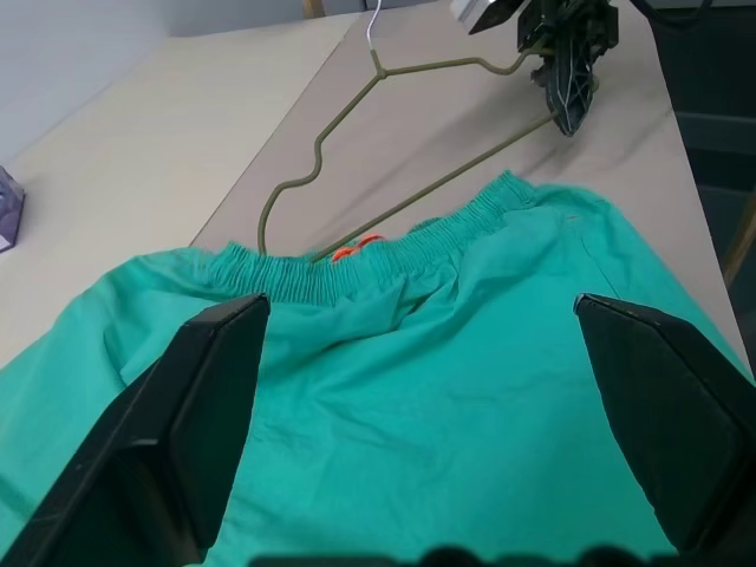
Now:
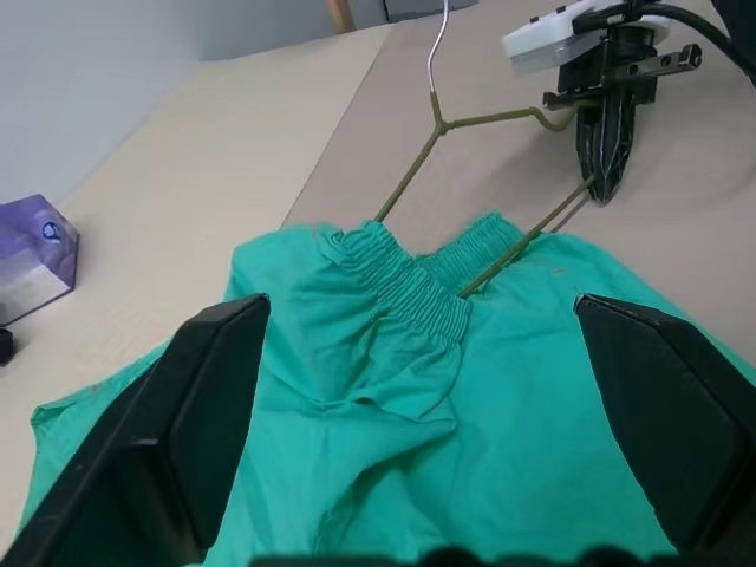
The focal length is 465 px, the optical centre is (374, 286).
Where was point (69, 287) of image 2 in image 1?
[9, 243]
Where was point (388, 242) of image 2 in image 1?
moved
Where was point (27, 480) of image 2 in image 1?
out of view
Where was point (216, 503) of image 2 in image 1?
on the gripper
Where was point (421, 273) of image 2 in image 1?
moved
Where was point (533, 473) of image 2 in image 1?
[473, 455]
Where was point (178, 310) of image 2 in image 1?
hidden
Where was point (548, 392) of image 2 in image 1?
[494, 379]
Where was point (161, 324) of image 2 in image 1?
hidden
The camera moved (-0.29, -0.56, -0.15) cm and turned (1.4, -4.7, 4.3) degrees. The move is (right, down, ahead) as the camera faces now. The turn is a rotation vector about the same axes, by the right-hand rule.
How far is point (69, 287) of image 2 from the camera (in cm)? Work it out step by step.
In image 1: (9, 243)
Lens distortion: small
With the camera's turn undone = (9, 243) rotated by (-1.4, 4.7, -4.3) degrees = (66, 281)
Disparity in y = 281 - 287 = -6 px, too small to triangulate
Depth by eye ≈ 47.8 cm
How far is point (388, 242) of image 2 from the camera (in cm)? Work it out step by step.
In image 1: it moved, so can't triangulate
Depth by eye ≈ 26.3 cm
